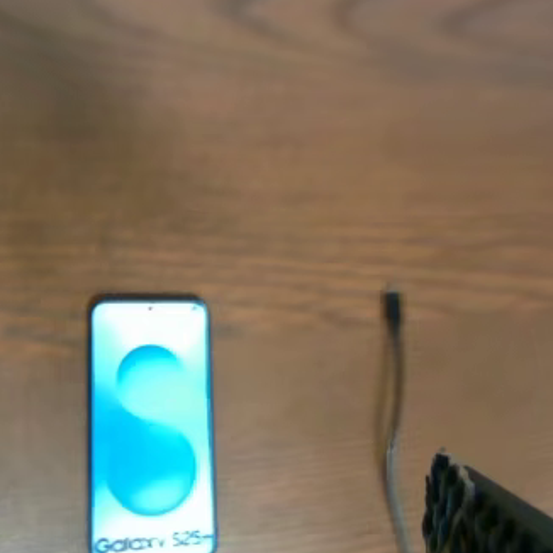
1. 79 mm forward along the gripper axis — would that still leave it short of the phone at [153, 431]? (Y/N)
Y
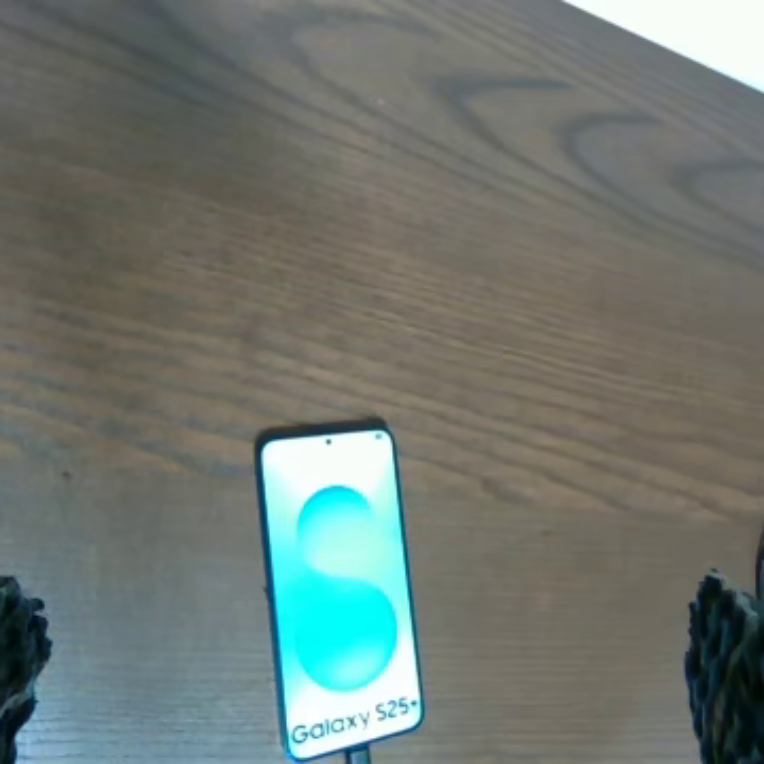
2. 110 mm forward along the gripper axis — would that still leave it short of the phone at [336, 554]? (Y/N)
Y
